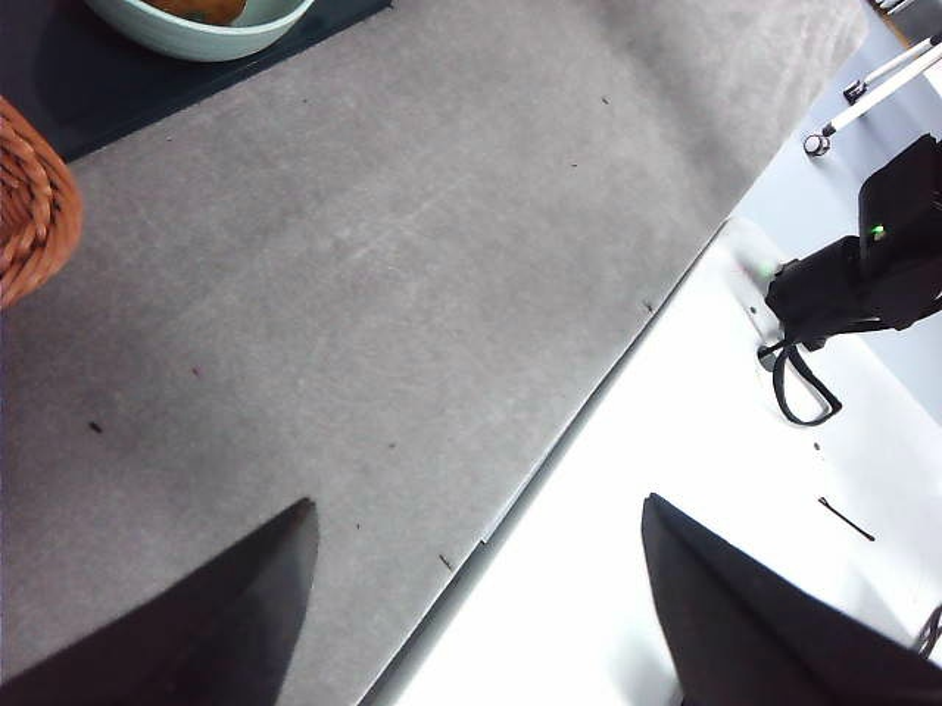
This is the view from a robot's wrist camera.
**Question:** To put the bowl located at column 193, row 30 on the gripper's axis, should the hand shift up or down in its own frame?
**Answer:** up

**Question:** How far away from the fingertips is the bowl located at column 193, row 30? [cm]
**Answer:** 26.4

